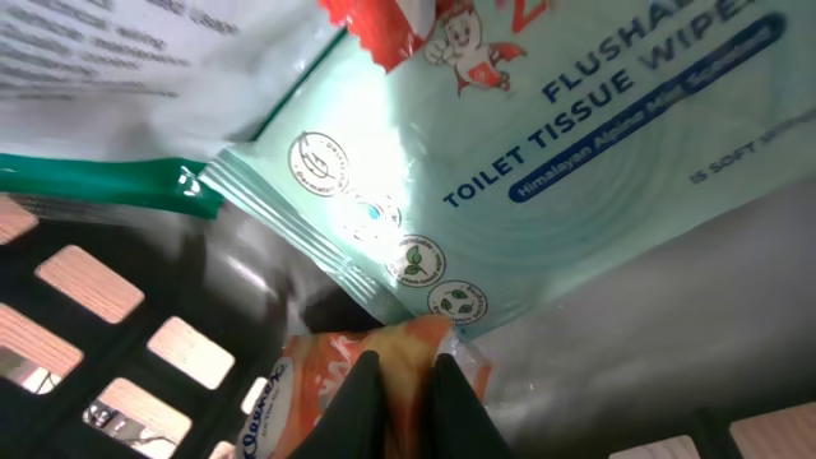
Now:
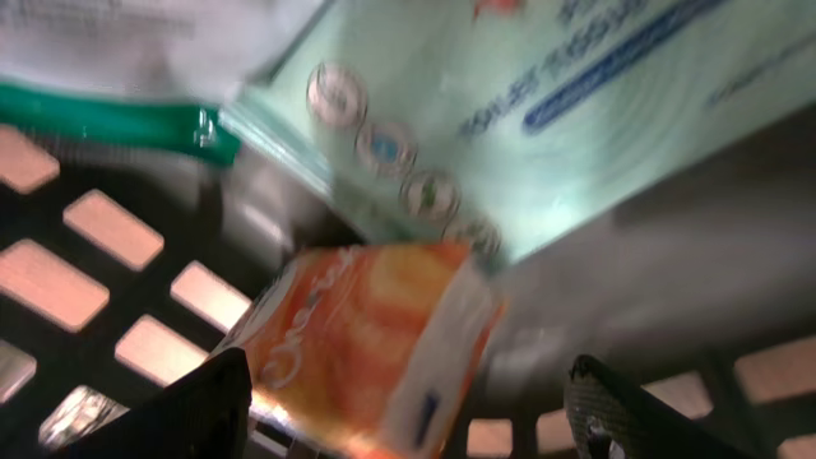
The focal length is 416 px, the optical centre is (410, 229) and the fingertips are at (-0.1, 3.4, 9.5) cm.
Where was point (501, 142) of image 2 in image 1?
[486, 213]
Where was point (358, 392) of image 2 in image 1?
out of view
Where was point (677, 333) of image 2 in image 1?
[668, 393]
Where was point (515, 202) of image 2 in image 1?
[501, 270]
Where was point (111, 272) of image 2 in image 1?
[86, 329]
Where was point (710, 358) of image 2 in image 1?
[703, 422]
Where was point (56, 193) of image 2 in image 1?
[31, 249]
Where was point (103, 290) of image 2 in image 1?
[77, 350]
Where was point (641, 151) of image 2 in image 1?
[630, 222]
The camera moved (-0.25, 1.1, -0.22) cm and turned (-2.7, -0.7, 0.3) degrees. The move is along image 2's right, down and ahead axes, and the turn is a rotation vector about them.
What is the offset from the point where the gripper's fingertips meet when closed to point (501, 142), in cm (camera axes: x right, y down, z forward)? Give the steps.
In image 1: (486, 213)
Lens distortion: small
With the camera's turn undone = (486, 213) rotated by (2.7, 0.7, -0.3) degrees = (491, 193)
Disparity in y = 193 - 142 = 51 px
Pixels from centre = 193 - 229 = -36 px
Depth = (focal length · move down - pixels from centre · move ahead) / disparity = (416 · 1.1 - (-36) · (-0.22)) / 51 = (457.6 - 7.92) / 51 = 449.68 / 51 = 8.8 cm
Right of the camera = (x - centre x) · depth / focal length = (501 - 410) · 8.8 / 416 = 1.9 cm
Down from the camera = (y - centre y) · depth / focal length = (142 - 229) · 8.8 / 416 = -1.8 cm
Offset = (right, down, depth) - fingertips = (1.9, -1.8, 8.8) - (-0.1, 3.4, 9.5) = (2.0, -5.2, -0.7) cm
Is that point where the fingertips would close? no
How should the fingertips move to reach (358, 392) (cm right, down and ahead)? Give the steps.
In image 1: out of view, so can't triangulate
Depth by eye ≈ 8.9 cm
Right of the camera = (x - centre x) · depth / focal length = (358 - 410) · 8.9 / 416 = -1.1 cm
Down from the camera = (y - centre y) · depth / focal length = (392 - 229) · 8.9 / 416 = 3.5 cm
Offset = (right, down, depth) - fingertips = (-1.1, 3.5, 8.9) - (-0.1, 3.4, 9.5) = (-1.0, 0.1, -0.6) cm
Is that point where the fingertips would close? yes
